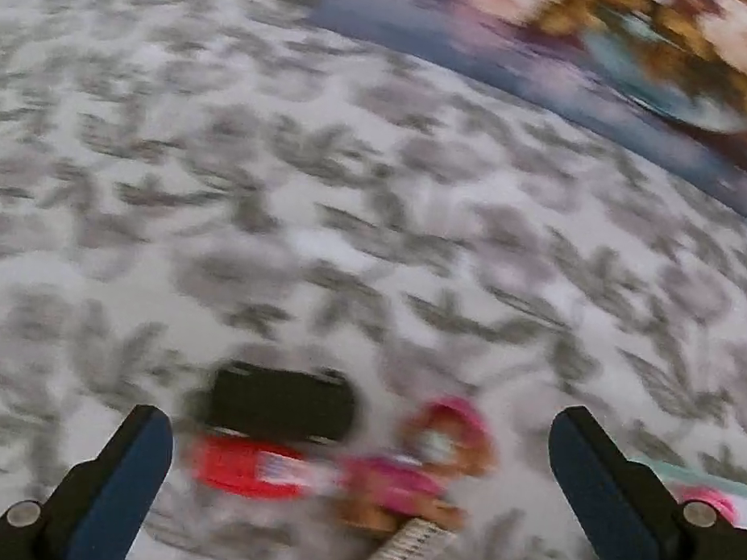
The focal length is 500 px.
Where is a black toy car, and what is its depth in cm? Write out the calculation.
Position in the image: (278, 403)
Endpoints: (202, 396), (357, 415)
Size in pixels = √((357 − 202)² + (415 − 396)²) = 156 px
Physical size ≈ 7.3 cm
Distance from the camera = focal length × physical size ÷ size in pixels = 500 × 7.3 ÷ 156 = 23.4 cm
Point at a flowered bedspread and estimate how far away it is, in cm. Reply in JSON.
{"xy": [52, 221], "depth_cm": 28.6}
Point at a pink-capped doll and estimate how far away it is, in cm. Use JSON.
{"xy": [424, 470], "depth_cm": 20.7}
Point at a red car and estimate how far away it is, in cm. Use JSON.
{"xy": [251, 466], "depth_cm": 21.2}
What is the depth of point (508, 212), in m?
0.32
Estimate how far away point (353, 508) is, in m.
0.19
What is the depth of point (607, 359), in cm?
27.4
